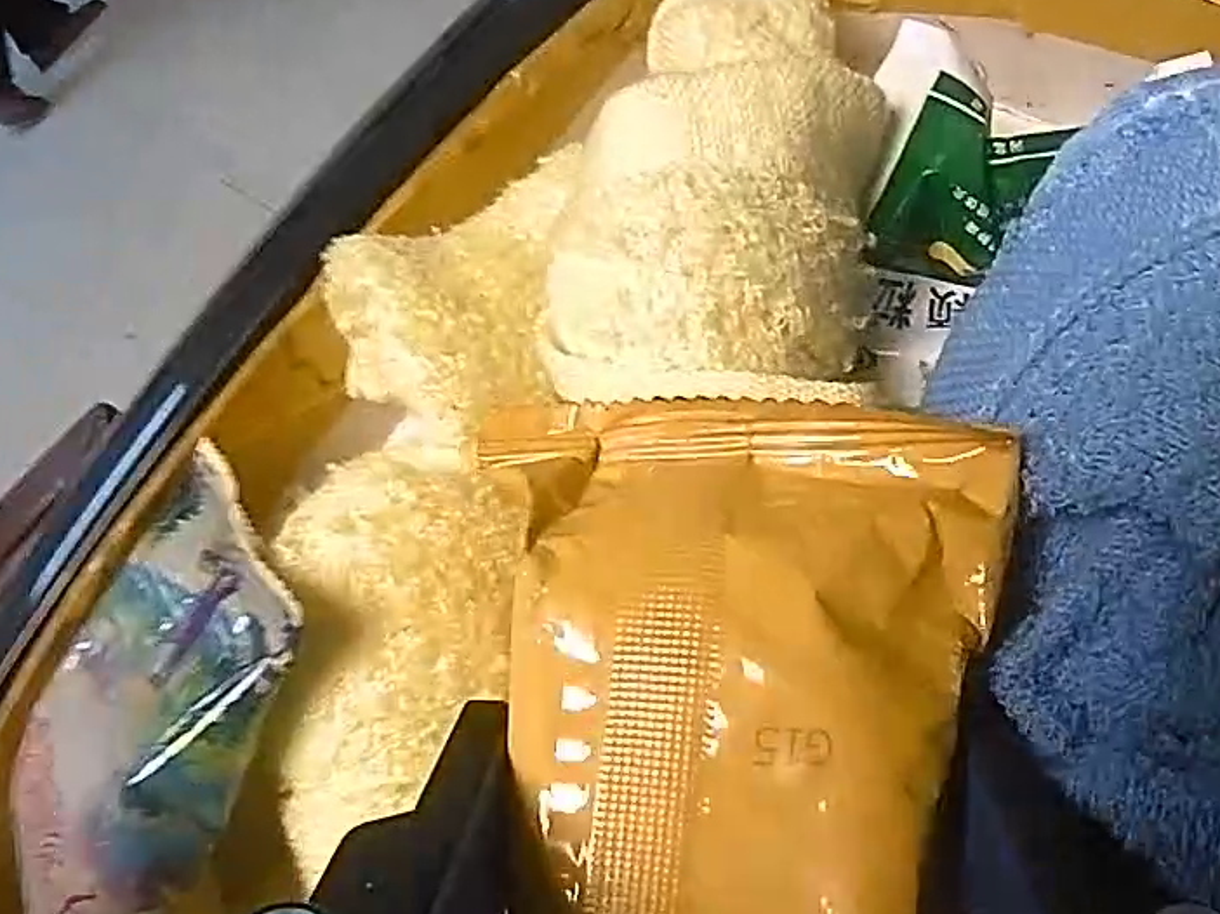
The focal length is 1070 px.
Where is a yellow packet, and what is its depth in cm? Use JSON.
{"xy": [756, 600], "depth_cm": 10.6}
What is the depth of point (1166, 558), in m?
0.106
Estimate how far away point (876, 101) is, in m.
0.149
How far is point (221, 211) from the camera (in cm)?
160.8
